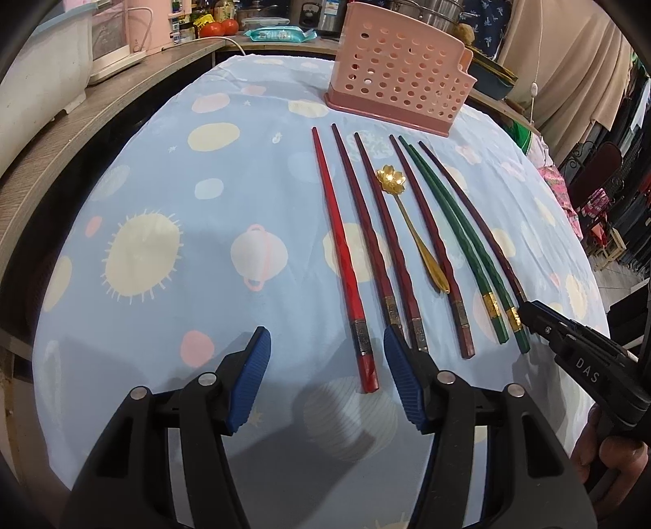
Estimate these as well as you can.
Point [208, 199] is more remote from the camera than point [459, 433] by 4 inches.
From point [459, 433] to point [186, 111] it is 14 inches.
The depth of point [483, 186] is 10 inches.
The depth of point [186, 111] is 9 inches.
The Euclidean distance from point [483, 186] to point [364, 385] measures 10 inches.
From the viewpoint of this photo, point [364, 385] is 5 inches away.
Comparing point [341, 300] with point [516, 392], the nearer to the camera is point [516, 392].
